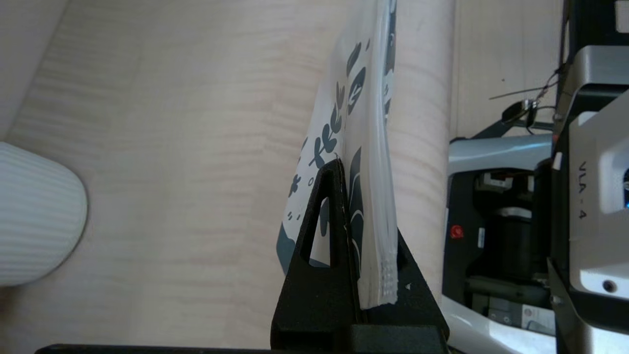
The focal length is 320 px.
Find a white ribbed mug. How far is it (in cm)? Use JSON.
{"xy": [42, 191], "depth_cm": 21.0}
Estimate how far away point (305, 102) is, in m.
0.239
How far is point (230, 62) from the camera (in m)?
0.260
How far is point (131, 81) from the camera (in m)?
0.271
